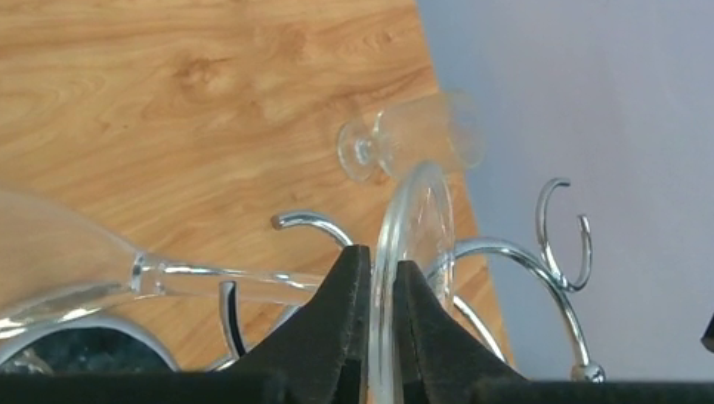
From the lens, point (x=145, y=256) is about 393 millimeters away.
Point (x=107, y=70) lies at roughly 390 millimeters from the camera.
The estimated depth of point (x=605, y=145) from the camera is 733 millimeters.
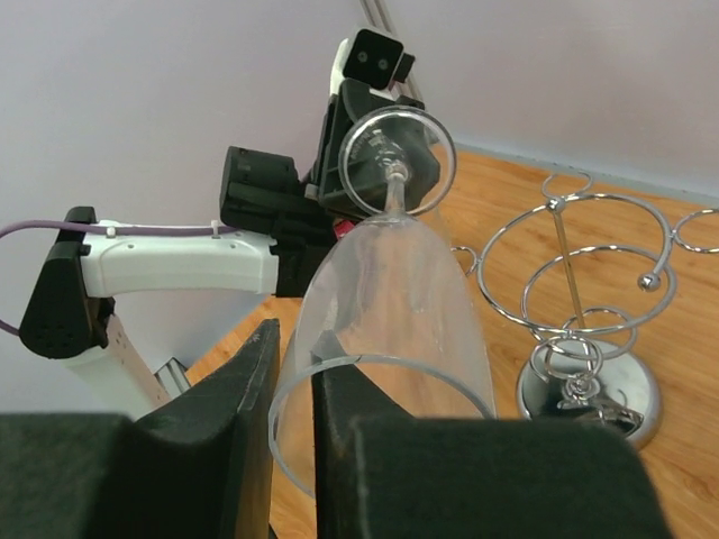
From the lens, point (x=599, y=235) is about 720 millimeters away.
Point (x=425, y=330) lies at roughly 119 millimeters from the camera.
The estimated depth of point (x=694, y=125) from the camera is 648 millimeters.
